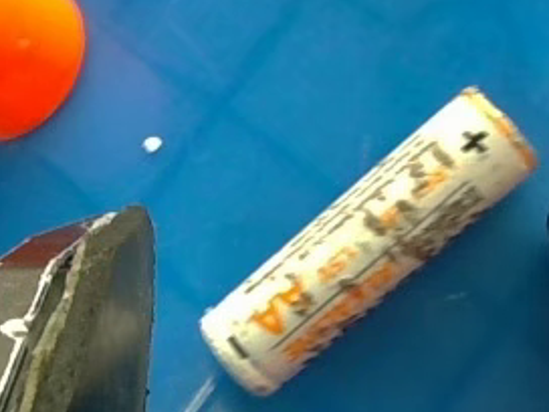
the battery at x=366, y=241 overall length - 0.047 m
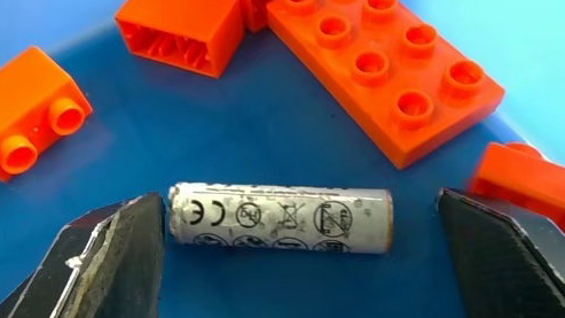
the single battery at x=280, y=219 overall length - 0.046 m
